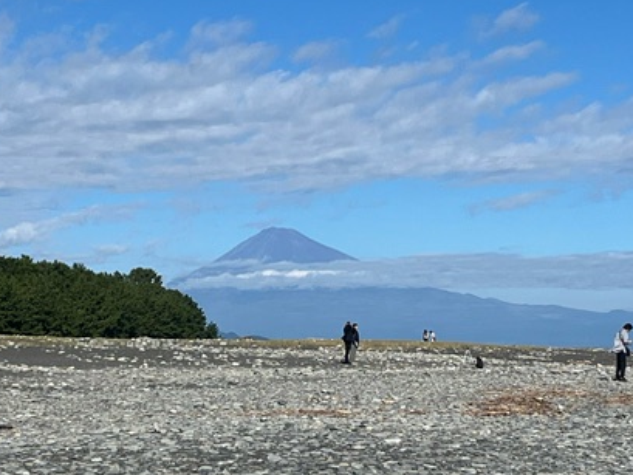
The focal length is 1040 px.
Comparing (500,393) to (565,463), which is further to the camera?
(500,393)

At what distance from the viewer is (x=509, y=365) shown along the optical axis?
64217 millimetres

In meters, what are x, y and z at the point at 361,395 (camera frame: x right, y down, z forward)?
(1.69, 5.94, 39.15)

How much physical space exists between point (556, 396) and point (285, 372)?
16704 mm

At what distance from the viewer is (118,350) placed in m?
61.8

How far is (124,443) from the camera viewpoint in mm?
22597

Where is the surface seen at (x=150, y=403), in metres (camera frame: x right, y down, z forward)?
(-5.55, 5.55, 34.74)

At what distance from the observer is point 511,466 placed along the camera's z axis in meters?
21.5

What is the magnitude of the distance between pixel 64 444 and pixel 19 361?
1246 inches

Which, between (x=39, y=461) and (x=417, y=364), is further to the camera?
(x=417, y=364)

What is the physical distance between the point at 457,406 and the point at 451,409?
4.22 ft

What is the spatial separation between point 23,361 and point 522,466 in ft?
120

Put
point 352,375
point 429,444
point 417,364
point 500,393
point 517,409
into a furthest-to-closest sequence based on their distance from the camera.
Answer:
point 417,364 > point 352,375 > point 500,393 > point 517,409 > point 429,444

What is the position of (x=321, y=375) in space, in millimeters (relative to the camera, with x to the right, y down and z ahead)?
(227, 6835, 51554)

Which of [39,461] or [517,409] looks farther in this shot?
[517,409]

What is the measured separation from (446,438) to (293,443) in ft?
13.5

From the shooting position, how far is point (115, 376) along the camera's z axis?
152 feet

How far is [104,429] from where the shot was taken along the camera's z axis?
26.0 meters

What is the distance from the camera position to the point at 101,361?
55037 millimetres

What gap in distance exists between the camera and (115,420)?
28726 mm

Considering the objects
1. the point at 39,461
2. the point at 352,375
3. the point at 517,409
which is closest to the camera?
the point at 39,461

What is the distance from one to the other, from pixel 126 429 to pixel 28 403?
9.60 meters

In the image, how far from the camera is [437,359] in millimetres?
67115
